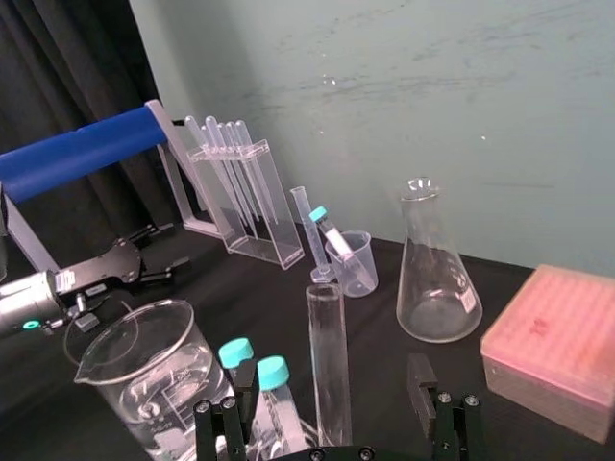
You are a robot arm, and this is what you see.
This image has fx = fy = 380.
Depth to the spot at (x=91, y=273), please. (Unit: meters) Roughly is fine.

It's about 0.45 m away.

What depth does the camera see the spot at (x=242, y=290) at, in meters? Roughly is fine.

The spot at (x=242, y=290) sits about 0.57 m away.

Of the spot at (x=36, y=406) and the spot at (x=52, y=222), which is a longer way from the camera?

That would be the spot at (x=52, y=222).

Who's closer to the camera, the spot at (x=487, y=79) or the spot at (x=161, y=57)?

the spot at (x=487, y=79)

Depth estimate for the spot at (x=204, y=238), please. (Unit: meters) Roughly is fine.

It's roughly 0.79 m from the lens.

